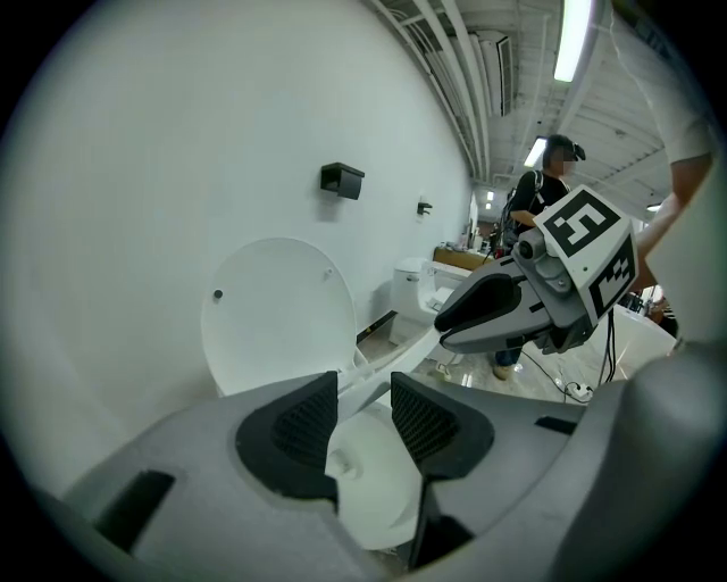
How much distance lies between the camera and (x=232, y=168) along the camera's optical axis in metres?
0.393

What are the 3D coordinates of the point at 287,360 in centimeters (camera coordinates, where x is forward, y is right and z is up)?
(38.2, -18.1, -17.2)

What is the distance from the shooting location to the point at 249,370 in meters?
0.315

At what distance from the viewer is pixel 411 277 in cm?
104.7

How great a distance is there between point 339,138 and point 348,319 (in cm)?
81.8

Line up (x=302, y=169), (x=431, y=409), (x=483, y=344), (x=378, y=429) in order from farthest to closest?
(x=302, y=169), (x=378, y=429), (x=483, y=344), (x=431, y=409)

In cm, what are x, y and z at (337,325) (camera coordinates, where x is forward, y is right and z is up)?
(46.8, -6.8, -9.8)

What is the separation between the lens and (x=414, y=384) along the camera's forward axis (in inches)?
3.15

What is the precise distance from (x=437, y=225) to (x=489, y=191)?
15.136ft

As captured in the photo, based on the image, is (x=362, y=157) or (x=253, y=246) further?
(x=362, y=157)

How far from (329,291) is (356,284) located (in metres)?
0.651

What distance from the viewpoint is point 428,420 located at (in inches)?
2.43

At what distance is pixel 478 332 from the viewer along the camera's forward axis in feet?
0.439

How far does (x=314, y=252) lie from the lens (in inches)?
15.62

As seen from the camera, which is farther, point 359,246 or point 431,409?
point 359,246

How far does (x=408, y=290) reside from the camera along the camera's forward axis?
1098 millimetres

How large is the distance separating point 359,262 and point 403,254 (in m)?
0.629
